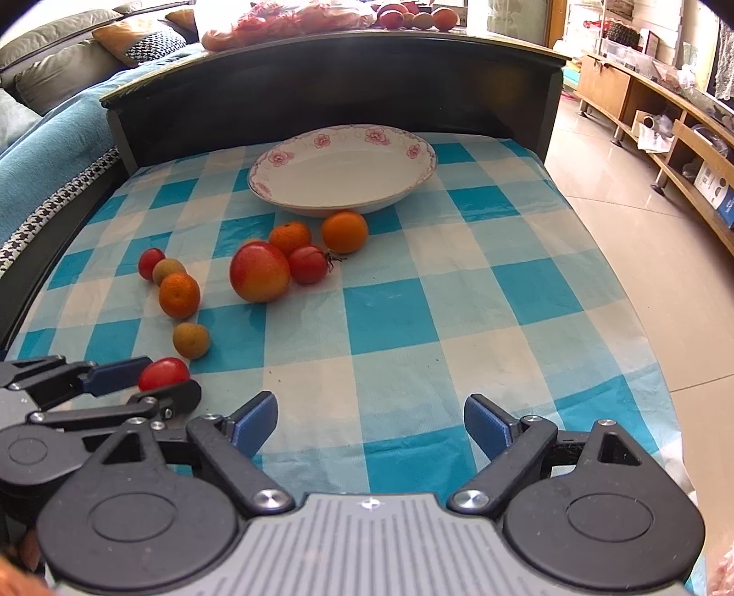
Q: Could you estimate how far the spot at pixel (622, 97) is from the camera?
(a) 36.0 inches
(b) 54.1 inches
A: (a)
Q: Could you estimate how far the spot at pixel (609, 232) is from the camera?
(a) 27.9 inches
(b) 13.7 inches
A: (a)
Q: Could you estimate how far the spot at pixel (519, 480) is from the camera?
(a) 2.4 inches
(b) 1.3 inches
A: (a)
Q: Could you estimate how far the spot at pixel (447, 223) is from the camera?
(a) 11.0 inches
(b) 15.7 inches
A: (a)
Q: Could you estimate how far the spot at pixel (651, 328) is from the camera?
(a) 30.9 inches
(b) 21.3 inches
A: (b)
